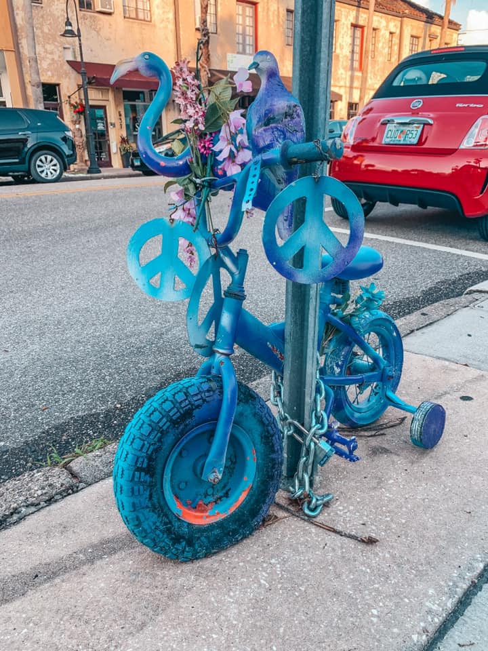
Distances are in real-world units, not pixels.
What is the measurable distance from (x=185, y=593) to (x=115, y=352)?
207 centimetres

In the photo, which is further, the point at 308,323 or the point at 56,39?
the point at 56,39

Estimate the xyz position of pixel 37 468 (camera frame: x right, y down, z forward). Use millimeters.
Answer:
(-866, 599, 2375)

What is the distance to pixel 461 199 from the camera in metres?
5.60

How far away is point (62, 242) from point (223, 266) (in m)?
5.00

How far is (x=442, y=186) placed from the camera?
18.6 feet

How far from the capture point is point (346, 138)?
21.6 feet

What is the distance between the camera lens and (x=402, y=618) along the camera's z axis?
1.57m

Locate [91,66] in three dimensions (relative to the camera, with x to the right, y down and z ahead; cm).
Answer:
(-556, -945, 2069)

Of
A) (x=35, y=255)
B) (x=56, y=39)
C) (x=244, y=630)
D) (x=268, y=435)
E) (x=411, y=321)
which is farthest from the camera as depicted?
(x=56, y=39)

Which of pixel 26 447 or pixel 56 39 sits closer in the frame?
pixel 26 447

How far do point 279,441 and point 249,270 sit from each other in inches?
138

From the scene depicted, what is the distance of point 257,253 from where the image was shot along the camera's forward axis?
19.3 ft

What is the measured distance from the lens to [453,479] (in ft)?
7.16

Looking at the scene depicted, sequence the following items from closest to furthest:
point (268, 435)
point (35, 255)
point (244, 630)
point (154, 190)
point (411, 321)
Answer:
point (244, 630), point (268, 435), point (411, 321), point (35, 255), point (154, 190)

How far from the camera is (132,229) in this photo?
7027 mm

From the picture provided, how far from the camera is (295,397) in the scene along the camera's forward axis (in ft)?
6.64

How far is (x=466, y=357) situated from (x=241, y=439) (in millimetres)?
2030

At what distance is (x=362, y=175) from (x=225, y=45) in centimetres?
2118

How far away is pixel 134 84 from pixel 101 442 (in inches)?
814

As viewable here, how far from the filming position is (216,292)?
5.93ft

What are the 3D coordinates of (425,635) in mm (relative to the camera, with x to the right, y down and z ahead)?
(486, 831, 1518)
